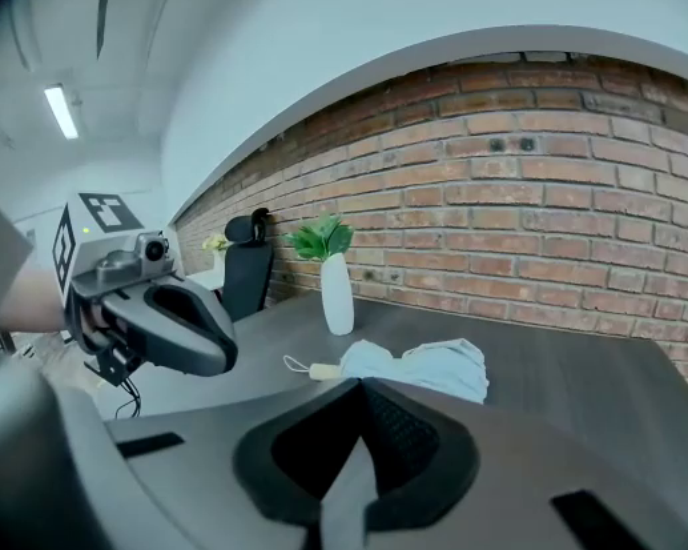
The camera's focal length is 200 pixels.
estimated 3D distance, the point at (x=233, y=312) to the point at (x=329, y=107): 102 cm
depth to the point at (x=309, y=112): 60 cm
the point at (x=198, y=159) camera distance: 118 cm
